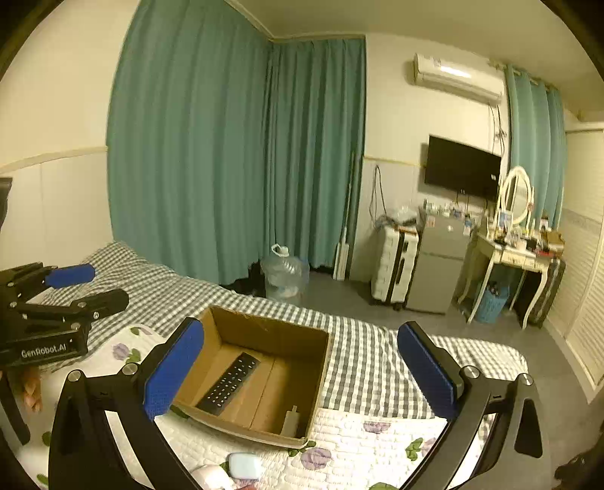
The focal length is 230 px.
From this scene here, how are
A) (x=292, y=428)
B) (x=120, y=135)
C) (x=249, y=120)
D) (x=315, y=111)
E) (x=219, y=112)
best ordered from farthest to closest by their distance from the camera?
1. (x=315, y=111)
2. (x=249, y=120)
3. (x=219, y=112)
4. (x=120, y=135)
5. (x=292, y=428)

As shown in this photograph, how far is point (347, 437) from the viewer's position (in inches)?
11.07

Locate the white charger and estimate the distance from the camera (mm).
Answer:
(290, 421), 291 mm

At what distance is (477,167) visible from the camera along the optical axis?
1.470 m

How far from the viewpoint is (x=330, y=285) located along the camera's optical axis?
217.4 cm

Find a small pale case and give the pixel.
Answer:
(244, 466)

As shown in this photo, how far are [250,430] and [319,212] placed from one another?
205.4 cm

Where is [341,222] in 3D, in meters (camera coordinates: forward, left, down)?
(2.177, -0.383, -0.290)

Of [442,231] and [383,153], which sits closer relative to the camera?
[442,231]

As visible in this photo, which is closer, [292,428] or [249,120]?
[292,428]

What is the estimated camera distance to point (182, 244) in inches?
52.73

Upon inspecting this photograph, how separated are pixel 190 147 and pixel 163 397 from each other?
4.741ft

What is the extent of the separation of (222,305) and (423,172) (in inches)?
74.93

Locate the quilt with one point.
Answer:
[377,444]

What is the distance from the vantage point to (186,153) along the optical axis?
117.2cm

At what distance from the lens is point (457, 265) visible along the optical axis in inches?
59.92

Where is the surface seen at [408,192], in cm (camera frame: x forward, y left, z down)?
(183.3, -93.0, -52.6)

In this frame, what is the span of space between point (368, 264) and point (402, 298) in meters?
0.542

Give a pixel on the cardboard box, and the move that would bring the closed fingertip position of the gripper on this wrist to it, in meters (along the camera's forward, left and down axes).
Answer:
(264, 333), offset (0.267, 0.068, 0.107)

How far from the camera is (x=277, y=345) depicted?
406mm

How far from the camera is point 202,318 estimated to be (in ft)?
1.200
